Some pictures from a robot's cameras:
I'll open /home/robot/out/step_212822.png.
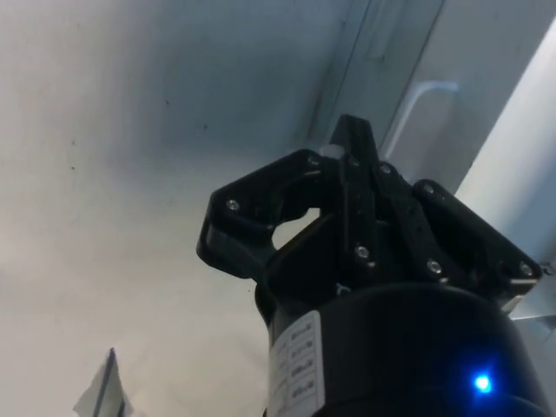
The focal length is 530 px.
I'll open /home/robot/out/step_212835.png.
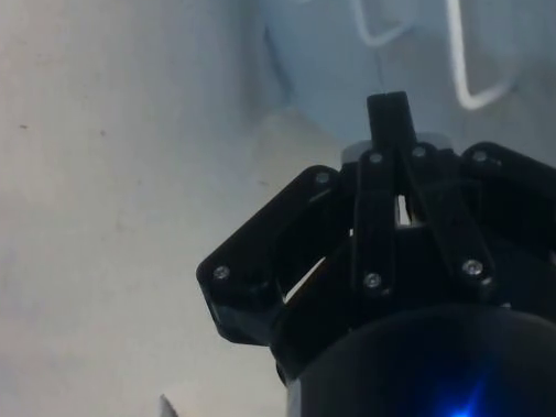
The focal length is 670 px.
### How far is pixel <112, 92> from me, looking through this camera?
51.1cm

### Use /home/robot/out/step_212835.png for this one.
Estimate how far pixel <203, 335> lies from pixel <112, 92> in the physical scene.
28.2cm

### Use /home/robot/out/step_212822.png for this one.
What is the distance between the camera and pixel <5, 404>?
58.2cm

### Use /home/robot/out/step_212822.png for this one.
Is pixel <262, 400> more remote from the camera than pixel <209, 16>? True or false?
true

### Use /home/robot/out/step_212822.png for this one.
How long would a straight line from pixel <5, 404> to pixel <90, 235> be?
23.4cm

